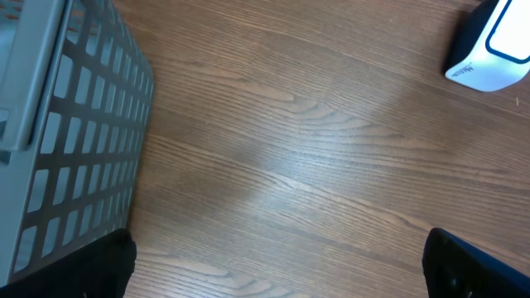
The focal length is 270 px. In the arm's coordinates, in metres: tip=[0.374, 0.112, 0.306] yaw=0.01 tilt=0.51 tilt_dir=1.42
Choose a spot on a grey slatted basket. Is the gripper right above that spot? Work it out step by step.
Grey slatted basket: at (70, 147)
Going straight down, the gripper lands at: (247, 181)
Gap right in the image ~ -0.125 m
Gap up in the image ~ 0.038 m
Image right, in the arm's axes = (cos(yaw), sin(yaw)) = (cos(0.01), sin(0.01)) = (1.000, 0.010)
Image up, in the arm's axes = (-sin(yaw), cos(yaw)) = (-0.010, 1.000)
Move = gap right * image right + gap up * image up = -0.125 * (1.000, 0.010) + 0.038 * (-0.010, 1.000) = (-0.125, 0.037) m
Goal = tip + move = (0.374, 0.112) + (-0.125, 0.037) = (0.249, 0.149) m
Distance to move = sqrt((-0.125)**2 + 0.037**2) = 0.130 m
Lined up (within 0.02 m)? 0.130 >= 0.02, so no
